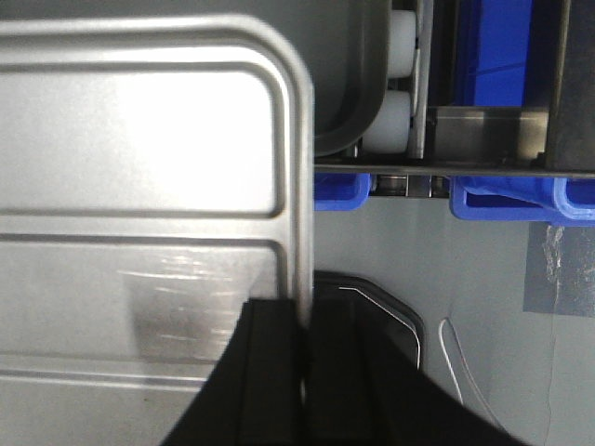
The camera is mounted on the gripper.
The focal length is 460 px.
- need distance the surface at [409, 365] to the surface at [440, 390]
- 0.3 in.
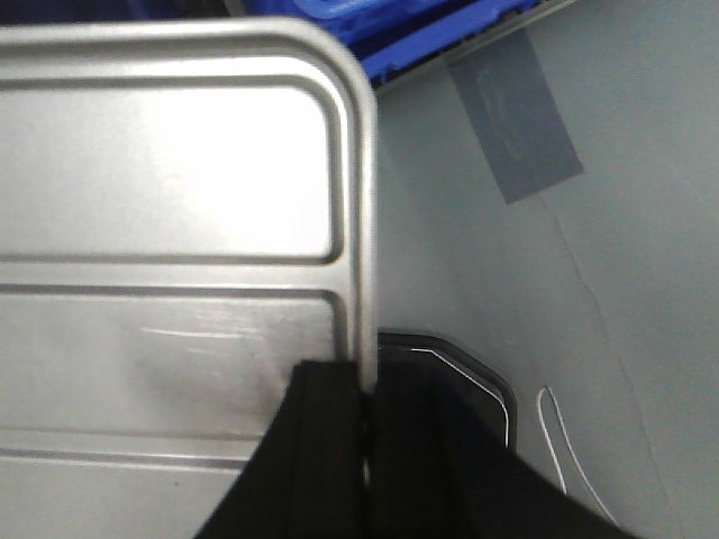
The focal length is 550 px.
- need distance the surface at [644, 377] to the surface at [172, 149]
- 39.1 in.
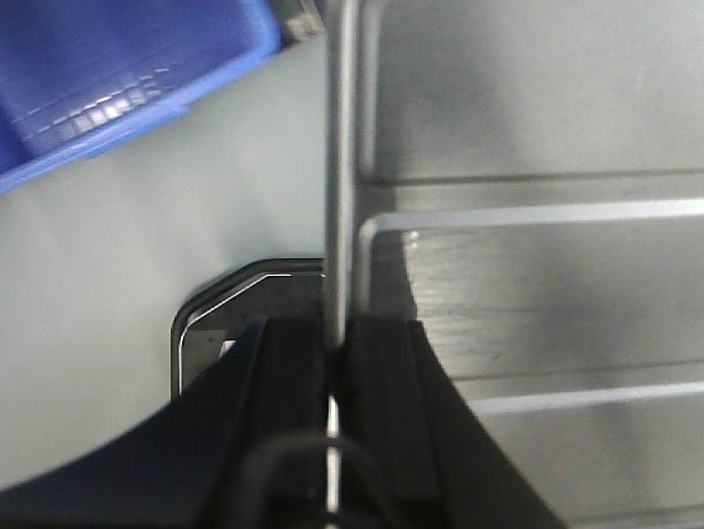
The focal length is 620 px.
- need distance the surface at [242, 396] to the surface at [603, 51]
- 3.7 in.
